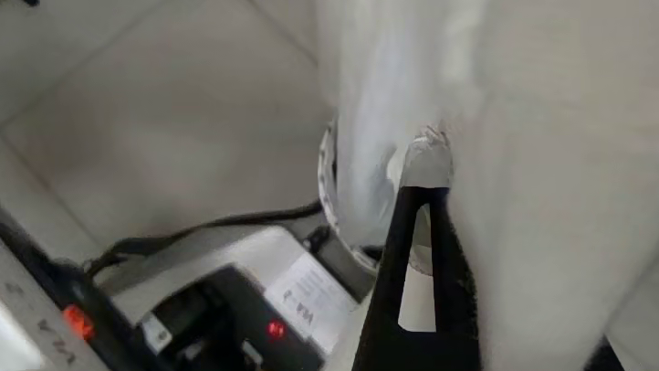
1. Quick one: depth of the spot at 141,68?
Around 136 cm.
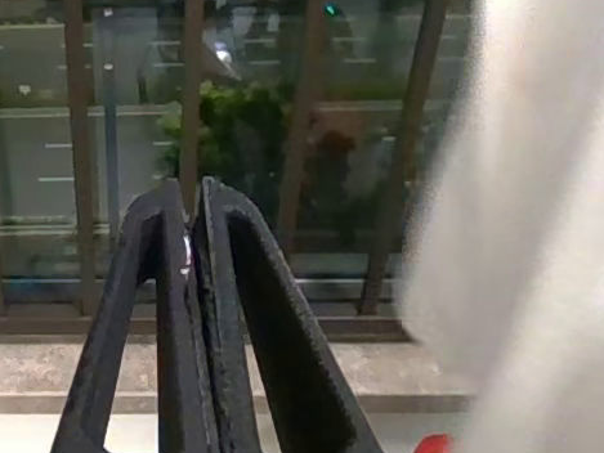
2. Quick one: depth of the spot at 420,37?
Around 96 cm.
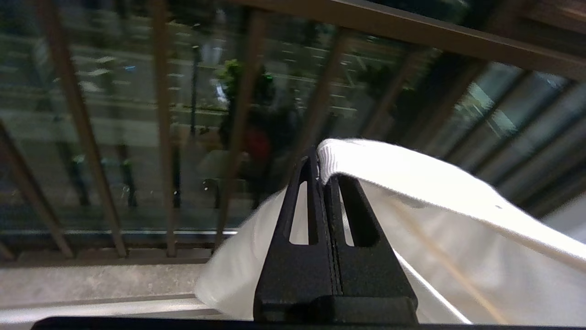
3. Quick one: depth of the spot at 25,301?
Around 74 cm.
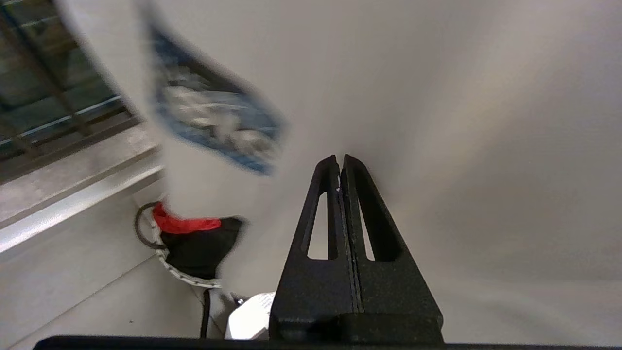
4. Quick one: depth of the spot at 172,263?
Around 86 cm.
